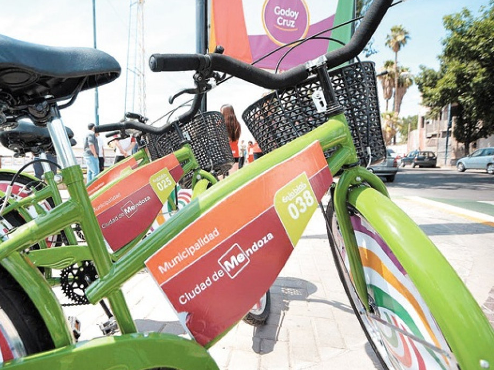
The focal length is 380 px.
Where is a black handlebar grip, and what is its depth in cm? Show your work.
Pixel: (178, 61)
Opposite edges: (148, 62), (211, 61)
Size in the image = √((211 − 148)² + (62 − 61)²) = 63 px
Real size ≈ 10.4 cm
Depth = focal length × real size ÷ size in the image = 380 × 10.4 ÷ 63 = 62.7 cm
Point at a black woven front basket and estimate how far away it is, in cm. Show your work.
Pixel: (305, 116)
Opposite edges: (243, 119), (378, 106)
Size in the image = √((378 − 243)² + (119 − 106)²) = 136 px
Real size ≈ 27.8 cm
Depth = focal length × real size ÷ size in the image = 380 × 27.8 ÷ 136 = 77.7 cm
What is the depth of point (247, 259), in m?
0.687
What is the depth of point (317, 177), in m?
0.718
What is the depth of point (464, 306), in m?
0.543
